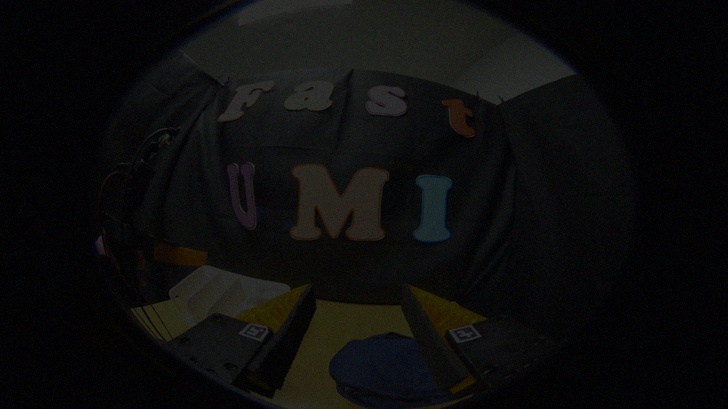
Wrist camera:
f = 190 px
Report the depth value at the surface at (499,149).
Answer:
26.1 in
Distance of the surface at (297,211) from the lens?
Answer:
25.6 in
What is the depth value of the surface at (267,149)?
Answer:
25.0 in
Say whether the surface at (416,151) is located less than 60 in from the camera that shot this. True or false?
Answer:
true
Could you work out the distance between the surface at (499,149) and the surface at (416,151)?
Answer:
18.2 in
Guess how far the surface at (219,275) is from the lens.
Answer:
18.7 in
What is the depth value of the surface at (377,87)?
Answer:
25.7 in
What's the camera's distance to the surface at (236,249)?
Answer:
25.9 in
